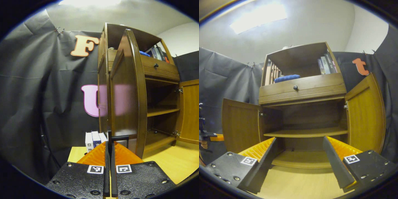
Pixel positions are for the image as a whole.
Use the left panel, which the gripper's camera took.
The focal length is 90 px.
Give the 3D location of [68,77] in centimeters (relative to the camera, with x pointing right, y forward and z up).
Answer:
(-22.4, 58.6, 17.6)

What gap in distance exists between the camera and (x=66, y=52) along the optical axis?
596mm

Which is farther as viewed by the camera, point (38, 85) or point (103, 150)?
point (38, 85)

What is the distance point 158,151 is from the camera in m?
0.423

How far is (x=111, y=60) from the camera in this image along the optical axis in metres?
0.334

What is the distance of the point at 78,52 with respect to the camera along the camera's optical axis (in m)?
0.640

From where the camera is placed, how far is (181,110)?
1.305 feet

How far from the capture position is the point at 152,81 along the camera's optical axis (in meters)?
0.437

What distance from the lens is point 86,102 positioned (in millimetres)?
658

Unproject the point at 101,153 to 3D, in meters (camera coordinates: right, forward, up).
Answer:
(0.001, 0.092, -0.077)

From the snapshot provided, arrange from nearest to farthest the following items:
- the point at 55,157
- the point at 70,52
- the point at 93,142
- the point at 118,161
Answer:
1. the point at 118,161
2. the point at 93,142
3. the point at 55,157
4. the point at 70,52

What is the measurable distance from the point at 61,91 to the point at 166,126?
33.19 inches

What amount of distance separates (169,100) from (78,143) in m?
0.801

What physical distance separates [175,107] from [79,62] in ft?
2.701

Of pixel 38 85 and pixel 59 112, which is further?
pixel 59 112

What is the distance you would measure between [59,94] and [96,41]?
0.667 m

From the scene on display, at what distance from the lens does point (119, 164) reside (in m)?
0.065
